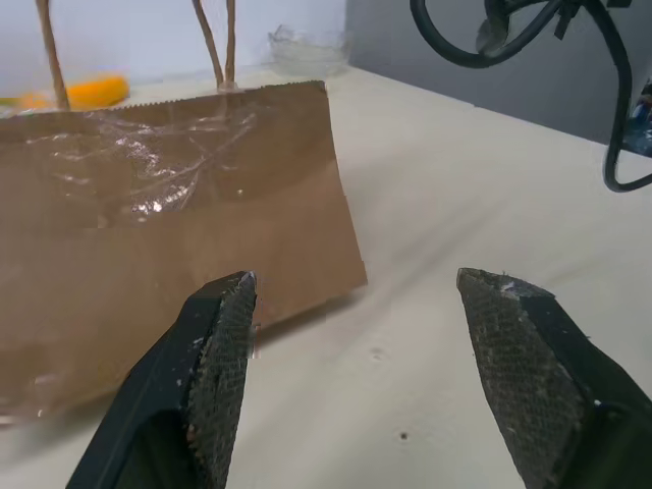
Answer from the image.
When you look at this photo, can you tell me which of the two, point column 106, row 122 or point column 312, row 149, is positioned farther away from the camera that took it? Use a full sentence.
Of point column 106, row 122 and point column 312, row 149, the one with the larger depth is point column 312, row 149.
Depth of point column 316, row 256 from the viewer? Use a full sentence.
The camera sees point column 316, row 256 at a depth of 24.6 centimetres.
Is it the case that point column 230, row 124 is closer to the camera than point column 226, row 326?
No.
I want to know how far point column 316, row 256 is from point column 312, row 149. Use a full sentence.
The distance separating point column 316, row 256 and point column 312, row 149 is roughly 6.5 centimetres.
Where along the depth axis is point column 372, row 362, counting from the camera? Use a full sentence.
Relative to the camera, point column 372, row 362 sits at a depth of 23.9 centimetres.
